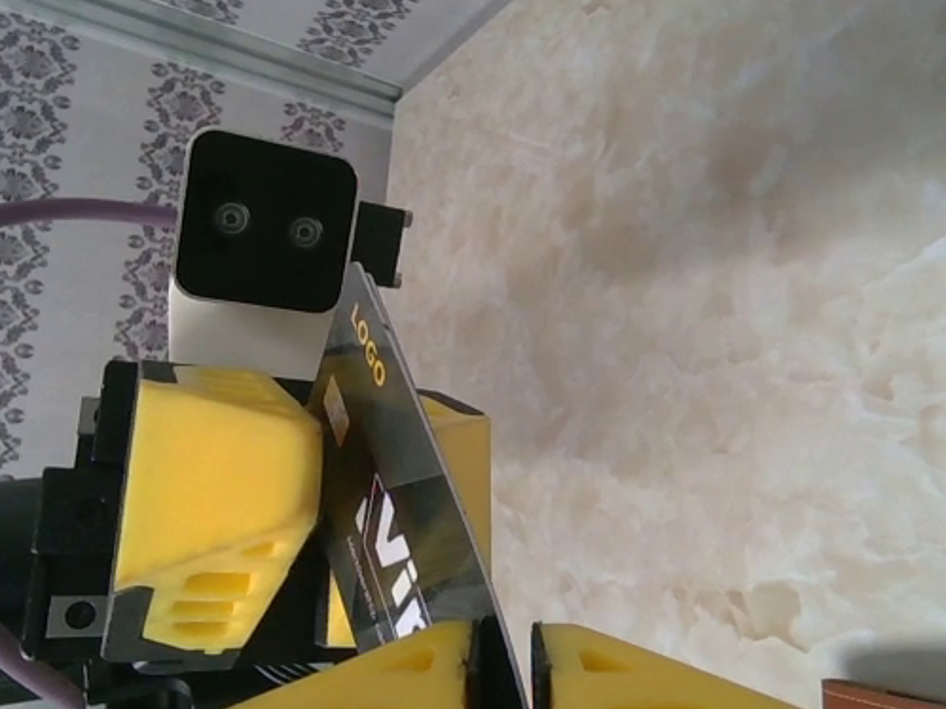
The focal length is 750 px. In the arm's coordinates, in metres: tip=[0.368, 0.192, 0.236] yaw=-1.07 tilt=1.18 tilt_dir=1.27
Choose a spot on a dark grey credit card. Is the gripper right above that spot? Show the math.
Dark grey credit card: pixel (404, 560)
Going straight down, the gripper lands: right of the image
Offset right in the image: about -0.018 m
Offset up in the image: about 0.012 m
Image right, in the arm's axes = (cos(yaw), sin(yaw)) = (cos(-1.07), sin(-1.07)) = (0.480, -0.877)
Image up, in the arm's axes = (-sin(yaw), cos(yaw)) = (0.877, 0.480)
Move = offset right * image right + offset up * image up = -0.018 * (0.480, -0.877) + 0.012 * (0.877, 0.480) = (0.002, 0.022) m
Target = tip + move = (0.368, 0.192) + (0.002, 0.022) = (0.370, 0.214) m
Distance to move = sqrt(0.002^2 + 0.022^2) = 0.022 m
Lined up (within 0.02 m)? 0.022 >= 0.02, so no
